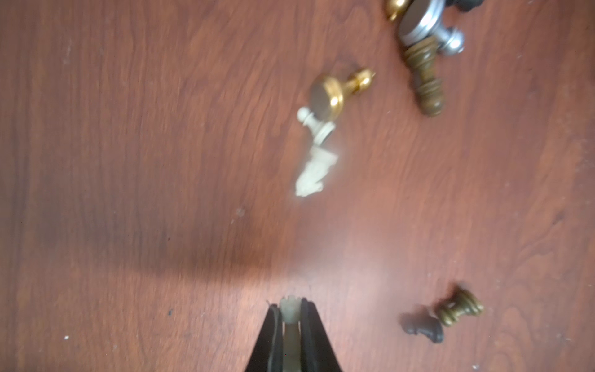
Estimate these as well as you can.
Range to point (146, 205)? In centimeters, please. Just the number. 13.4
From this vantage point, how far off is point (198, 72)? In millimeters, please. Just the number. 131
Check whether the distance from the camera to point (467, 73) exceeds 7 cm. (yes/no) Yes
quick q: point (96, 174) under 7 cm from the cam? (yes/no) No
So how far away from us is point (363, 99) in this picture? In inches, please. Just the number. 5.6
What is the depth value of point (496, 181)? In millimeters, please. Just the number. 155
